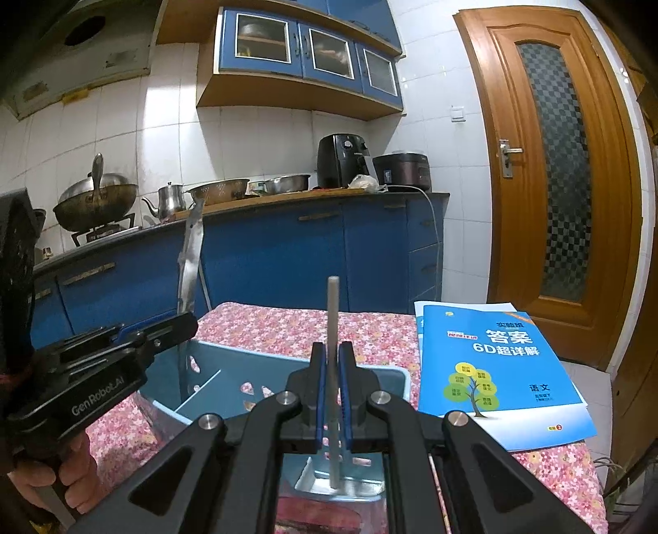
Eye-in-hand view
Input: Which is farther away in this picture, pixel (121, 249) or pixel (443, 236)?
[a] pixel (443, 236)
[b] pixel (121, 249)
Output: a
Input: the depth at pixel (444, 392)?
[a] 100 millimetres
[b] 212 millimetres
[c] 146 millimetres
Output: b
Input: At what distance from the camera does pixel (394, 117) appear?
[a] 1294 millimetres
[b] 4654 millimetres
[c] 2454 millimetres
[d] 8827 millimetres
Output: a
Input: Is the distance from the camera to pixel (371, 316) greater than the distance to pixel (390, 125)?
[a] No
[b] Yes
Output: a
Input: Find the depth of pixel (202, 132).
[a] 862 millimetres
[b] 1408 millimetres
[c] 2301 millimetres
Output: a
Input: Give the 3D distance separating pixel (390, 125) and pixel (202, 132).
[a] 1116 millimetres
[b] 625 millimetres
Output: a
